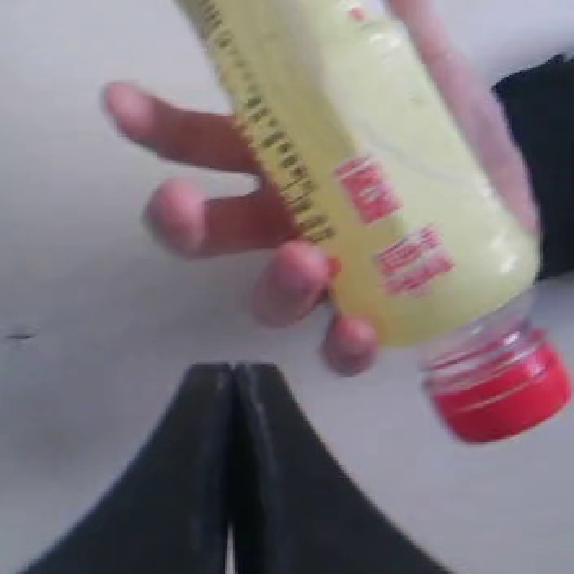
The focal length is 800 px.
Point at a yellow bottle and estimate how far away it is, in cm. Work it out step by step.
Position in the image: (344, 123)
Edge pixels: (273, 183), (436, 88)
Apparent size = sqrt((436 - 273)^2 + (183 - 88)^2) = 189 px
Actual size ≈ 4.1 cm
Distance from the camera = focal length * actual size / apparent size = 800 * 4.1 / 189 = 17.4 cm
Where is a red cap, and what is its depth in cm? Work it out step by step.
Position in the image: (504, 400)
Edge pixels: (447, 425), (566, 370)
Apparent size = sqrt((566 - 447)^2 + (425 - 370)^2) = 131 px
Actual size ≈ 2.9 cm
Distance from the camera = focal length * actual size / apparent size = 800 * 2.9 / 131 = 17.7 cm
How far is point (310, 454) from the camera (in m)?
0.09
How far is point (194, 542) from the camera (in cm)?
7.2
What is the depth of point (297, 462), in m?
0.09
